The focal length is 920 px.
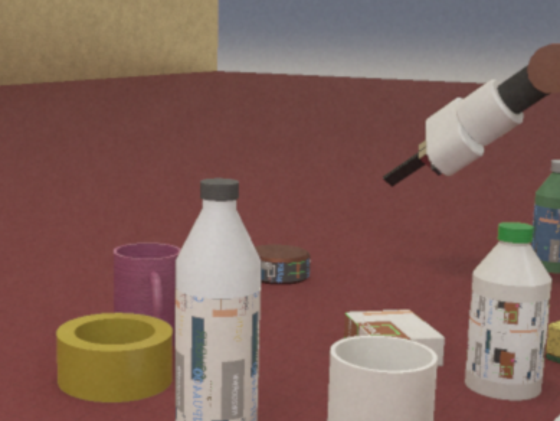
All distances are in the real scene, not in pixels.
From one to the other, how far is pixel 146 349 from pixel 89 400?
0.068 meters

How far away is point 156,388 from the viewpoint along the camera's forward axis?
0.831m

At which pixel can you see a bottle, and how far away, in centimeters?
[559,219], 128.8 centimeters

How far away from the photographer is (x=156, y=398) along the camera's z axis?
823 mm

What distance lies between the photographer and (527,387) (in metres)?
0.857

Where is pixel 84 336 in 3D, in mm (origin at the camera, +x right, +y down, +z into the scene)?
(-188, 121, 874)

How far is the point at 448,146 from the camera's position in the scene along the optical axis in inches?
47.40

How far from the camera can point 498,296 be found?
842 mm

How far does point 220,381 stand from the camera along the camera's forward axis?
2.350 feet

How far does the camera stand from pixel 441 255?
137.7 centimetres

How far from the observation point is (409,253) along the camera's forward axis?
1389 millimetres

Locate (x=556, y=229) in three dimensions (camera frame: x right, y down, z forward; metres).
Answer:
(0.373, 0.027, 1.291)

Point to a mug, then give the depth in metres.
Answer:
(380, 402), 0.696 metres
